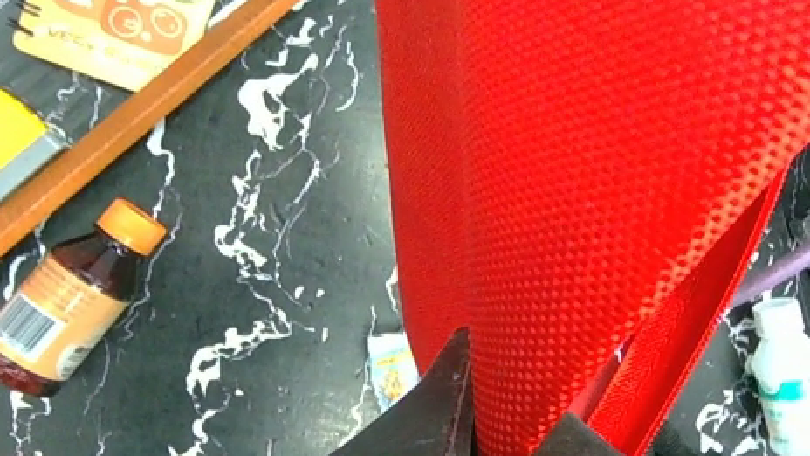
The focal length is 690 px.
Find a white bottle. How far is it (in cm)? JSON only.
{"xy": [789, 378], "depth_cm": 43.1}
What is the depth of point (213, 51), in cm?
34.7
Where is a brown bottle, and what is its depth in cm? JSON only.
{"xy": [56, 296], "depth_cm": 31.8}
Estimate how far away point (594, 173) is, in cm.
6.9
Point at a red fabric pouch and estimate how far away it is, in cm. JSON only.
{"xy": [632, 96], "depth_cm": 6.7}
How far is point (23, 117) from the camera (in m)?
0.33
